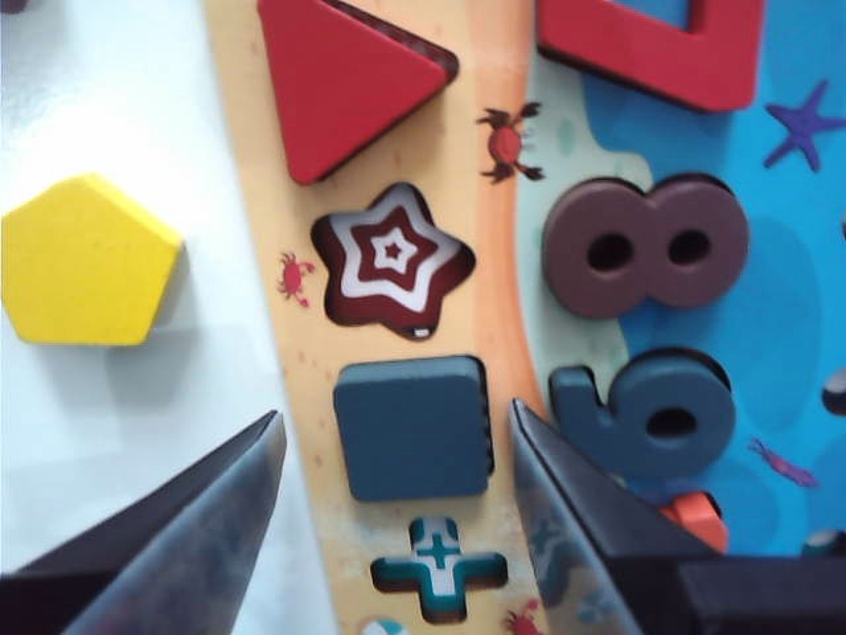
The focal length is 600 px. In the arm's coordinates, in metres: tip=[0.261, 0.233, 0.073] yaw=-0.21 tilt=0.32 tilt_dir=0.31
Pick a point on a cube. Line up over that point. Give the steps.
Cube: at (414, 427)
Spot straight below the gripper: (394, 422)
Gap right in the picture: about 0.004 m
Gap up in the picture: about 0.001 m
Picture right, in the arm's axes = (cos(yaw), sin(yaw)) = (cos(-0.21), sin(-0.21)) = (0.978, -0.208)
Picture up, in the arm's axes = (-sin(yaw), cos(yaw)) = (0.208, 0.978)
Move = gap right * picture right + gap up * picture up = 0.004 * (0.978, -0.208) + 0.001 * (0.208, 0.978) = (0.004, 0.000) m
New position = tip + move = (0.261, 0.233) + (0.004, 0.000) = (0.265, 0.233) m
Distance to move = sqrt(0.004^2 + 0.000^2) = 0.004 m
Lined up already (within 0.02 m)? 0.004 < 0.02, so yes
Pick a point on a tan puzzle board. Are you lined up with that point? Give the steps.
Tan puzzle board: at (298, 343)
Spot straight below the gripper: (394, 422)
Gap right in the picture: about -0.021 m
Gap up in the picture: about 0.016 m
Picture right, in the arm's axes = (cos(yaw), sin(yaw)) = (cos(-0.21), sin(-0.21)) = (0.978, -0.208)
Picture up, in the arm's axes = (-sin(yaw), cos(yaw)) = (0.208, 0.978)
Move = gap right * picture right + gap up * picture up = -0.021 * (0.978, -0.208) + 0.016 * (0.208, 0.978) = (-0.017, 0.020) m
New position = tip + move = (0.261, 0.233) + (-0.017, 0.020) = (0.244, 0.253) m
Distance to move = sqrt((-0.017)^2 + 0.020^2) = 0.026 m
Lined up (within 0.02 m)? 0.026 >= 0.02, so no
